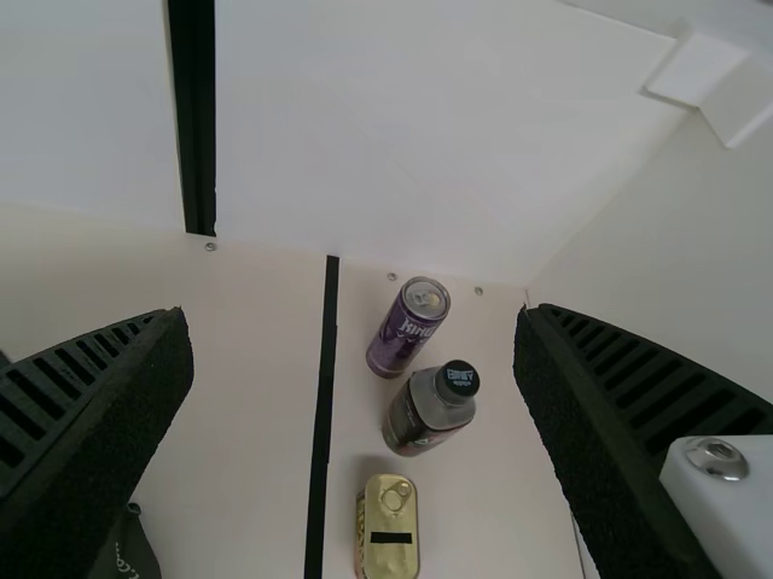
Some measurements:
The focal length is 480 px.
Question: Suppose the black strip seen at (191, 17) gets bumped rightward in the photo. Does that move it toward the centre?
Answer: yes

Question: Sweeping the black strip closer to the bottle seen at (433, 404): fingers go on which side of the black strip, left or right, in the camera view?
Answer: left

